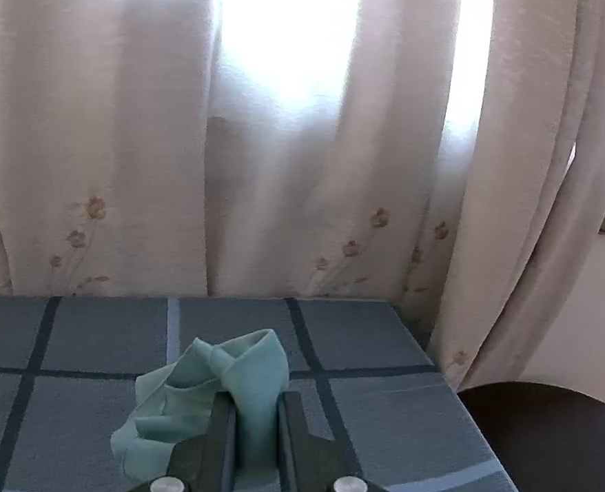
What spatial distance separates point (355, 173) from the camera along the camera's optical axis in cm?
34.7

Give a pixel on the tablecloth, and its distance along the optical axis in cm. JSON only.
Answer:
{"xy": [83, 413], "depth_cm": 22.5}

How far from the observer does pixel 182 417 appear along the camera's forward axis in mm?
121

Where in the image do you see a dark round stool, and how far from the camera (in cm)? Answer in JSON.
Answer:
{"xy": [592, 483], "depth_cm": 37.1}

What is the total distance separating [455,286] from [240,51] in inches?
9.66

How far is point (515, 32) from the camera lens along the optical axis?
234 millimetres

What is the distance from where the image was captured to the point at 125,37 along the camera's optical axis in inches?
9.89

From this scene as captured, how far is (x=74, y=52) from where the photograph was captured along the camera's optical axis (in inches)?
9.77

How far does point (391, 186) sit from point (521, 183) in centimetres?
12.1

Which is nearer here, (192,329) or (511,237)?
(511,237)

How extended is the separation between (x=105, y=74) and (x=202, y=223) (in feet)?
0.467

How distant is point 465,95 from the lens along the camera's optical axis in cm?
33.5

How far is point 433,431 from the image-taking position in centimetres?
26.4

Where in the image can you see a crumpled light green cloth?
(209,393)

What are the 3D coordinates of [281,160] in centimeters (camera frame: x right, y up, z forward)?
(-1.6, 6.8, 33.4)

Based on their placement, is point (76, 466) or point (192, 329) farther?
point (192, 329)

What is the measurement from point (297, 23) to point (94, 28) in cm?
14.6

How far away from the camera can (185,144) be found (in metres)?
0.302

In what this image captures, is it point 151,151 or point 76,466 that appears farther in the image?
point 151,151

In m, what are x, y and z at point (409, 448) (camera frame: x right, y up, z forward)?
(0.072, -0.129, 0.248)
